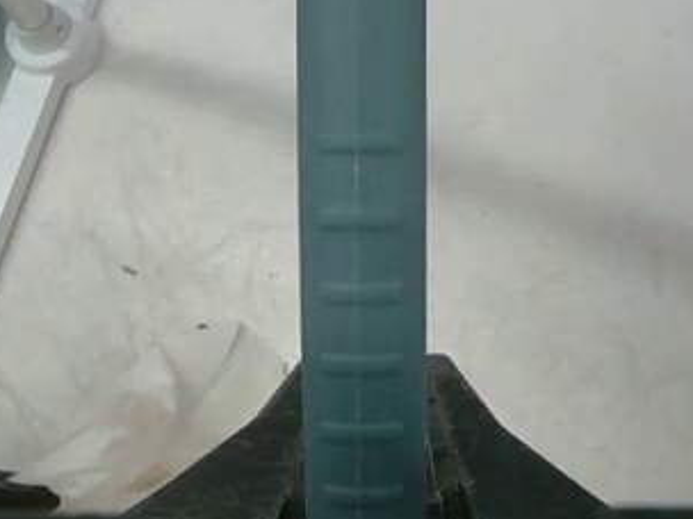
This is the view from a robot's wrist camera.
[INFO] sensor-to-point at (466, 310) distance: 0.533 metres
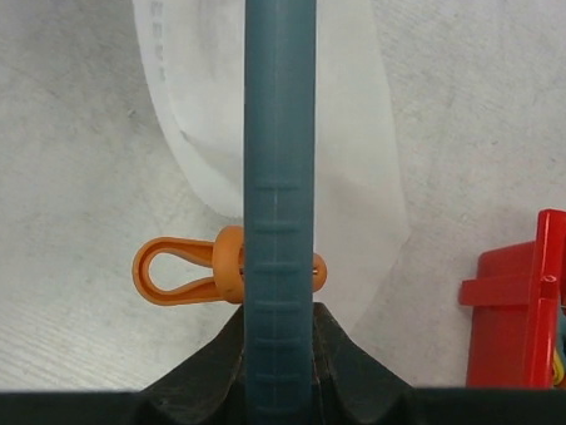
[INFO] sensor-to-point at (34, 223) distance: 0.268 metres
